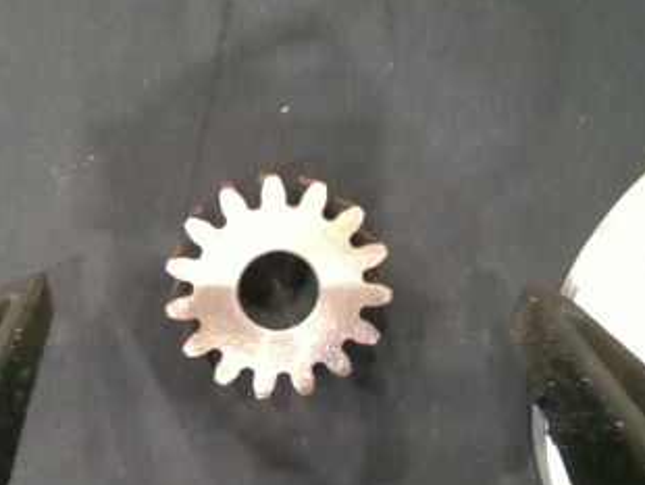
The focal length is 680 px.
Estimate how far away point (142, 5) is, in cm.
13.7
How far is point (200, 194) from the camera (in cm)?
14.6
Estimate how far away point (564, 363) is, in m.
0.106
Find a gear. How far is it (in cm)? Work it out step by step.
Location: (279, 248)
Edges: (278, 177), (278, 373)
Apparent size = 373 - 177 = 196 px
True size ≈ 3.8 cm
Distance = focal length · true size / apparent size = 680 · 3.8 / 196 = 13.2 cm
